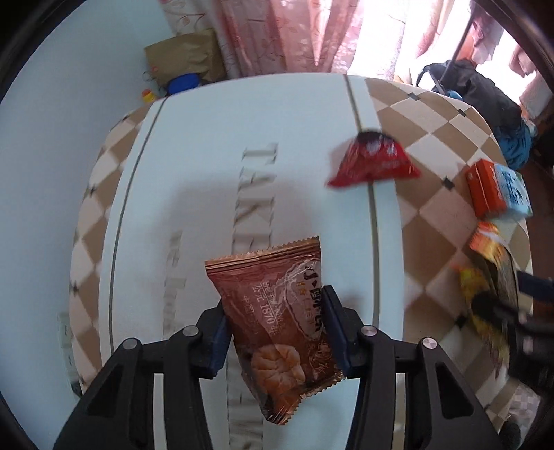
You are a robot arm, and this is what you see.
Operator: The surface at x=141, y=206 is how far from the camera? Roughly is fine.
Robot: 0.17 m
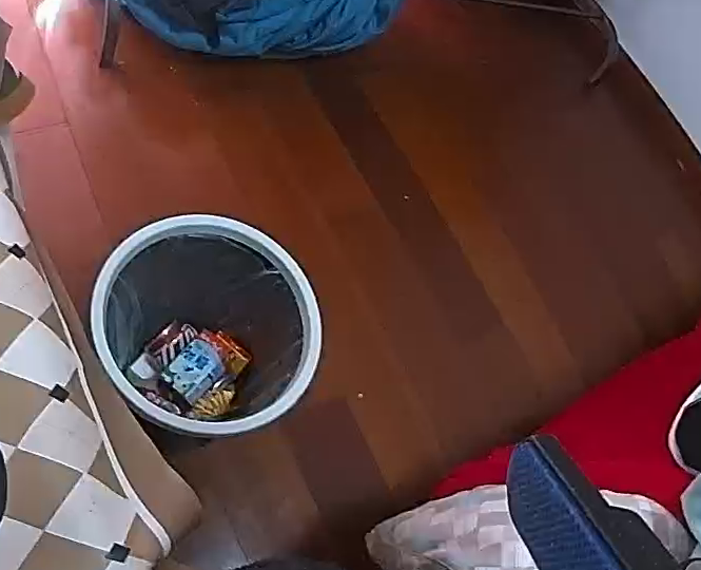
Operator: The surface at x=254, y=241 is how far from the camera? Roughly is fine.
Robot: 0.75 m
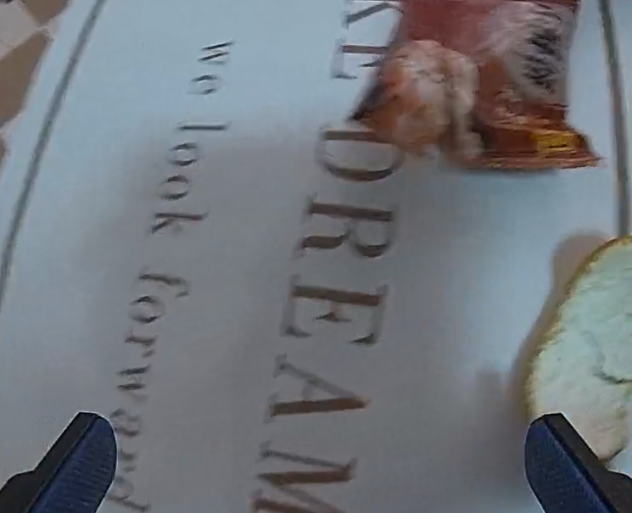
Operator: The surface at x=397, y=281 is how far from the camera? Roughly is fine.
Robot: 0.15 m
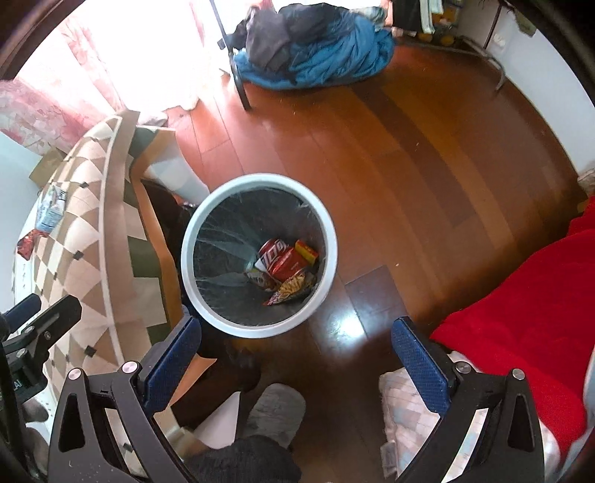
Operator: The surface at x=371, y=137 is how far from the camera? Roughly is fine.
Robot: 0.65 m
